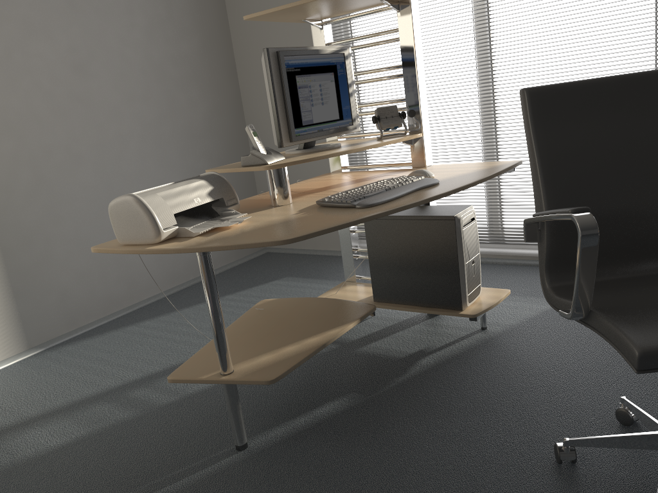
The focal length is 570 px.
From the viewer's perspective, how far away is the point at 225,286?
3761 millimetres

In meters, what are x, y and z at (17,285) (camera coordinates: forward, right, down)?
(2.98, -1.63, 0.20)

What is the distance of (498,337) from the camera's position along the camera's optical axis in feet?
8.11

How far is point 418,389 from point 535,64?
196 cm

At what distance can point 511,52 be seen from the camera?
3151mm

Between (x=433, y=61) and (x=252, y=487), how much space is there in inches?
104

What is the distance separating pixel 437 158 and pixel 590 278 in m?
2.40

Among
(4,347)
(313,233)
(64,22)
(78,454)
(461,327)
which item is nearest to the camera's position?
(313,233)

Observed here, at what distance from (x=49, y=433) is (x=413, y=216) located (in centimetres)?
169

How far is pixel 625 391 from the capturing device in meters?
1.93

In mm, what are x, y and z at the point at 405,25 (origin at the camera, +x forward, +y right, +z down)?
(2487, 335, -963)

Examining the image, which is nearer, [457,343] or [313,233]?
[313,233]

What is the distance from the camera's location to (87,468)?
6.31ft

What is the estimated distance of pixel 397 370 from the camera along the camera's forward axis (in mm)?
2307

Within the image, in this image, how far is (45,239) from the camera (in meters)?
3.09

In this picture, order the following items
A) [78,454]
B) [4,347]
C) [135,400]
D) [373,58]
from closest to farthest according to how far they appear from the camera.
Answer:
[78,454] < [135,400] < [4,347] < [373,58]

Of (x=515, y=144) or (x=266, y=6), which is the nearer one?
(x=515, y=144)

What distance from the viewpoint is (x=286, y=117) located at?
2.23 meters

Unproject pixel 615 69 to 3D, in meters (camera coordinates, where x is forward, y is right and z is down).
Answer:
(2.88, 1.45, -0.89)

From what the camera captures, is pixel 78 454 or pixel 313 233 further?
pixel 78 454

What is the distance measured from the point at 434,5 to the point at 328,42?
3.40ft

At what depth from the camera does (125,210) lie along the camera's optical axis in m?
1.75

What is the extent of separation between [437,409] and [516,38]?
2.25 metres
